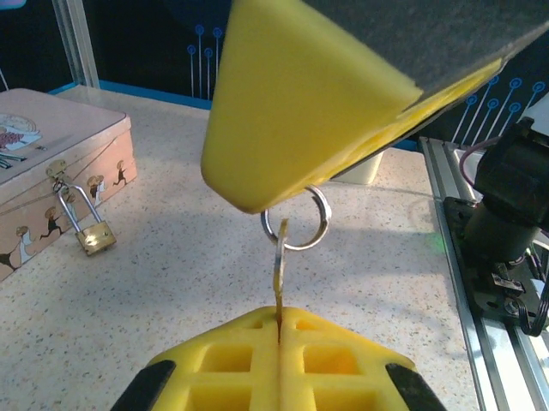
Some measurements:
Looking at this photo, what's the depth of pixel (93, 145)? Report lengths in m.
The range from the camera to pixel (93, 145) is 0.355m.

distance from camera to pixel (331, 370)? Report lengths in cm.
In camera coordinates, pixel (331, 370) has a depth of 7.2cm.

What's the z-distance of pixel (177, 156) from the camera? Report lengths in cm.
The distance from the camera to pixel (177, 156) is 50.3cm.

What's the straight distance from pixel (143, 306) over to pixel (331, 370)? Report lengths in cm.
distance from pixel (143, 306) to pixel (331, 370) is roughly 26.2cm

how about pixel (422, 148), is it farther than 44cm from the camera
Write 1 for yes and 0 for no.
1

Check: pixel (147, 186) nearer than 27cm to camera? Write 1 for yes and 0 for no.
0

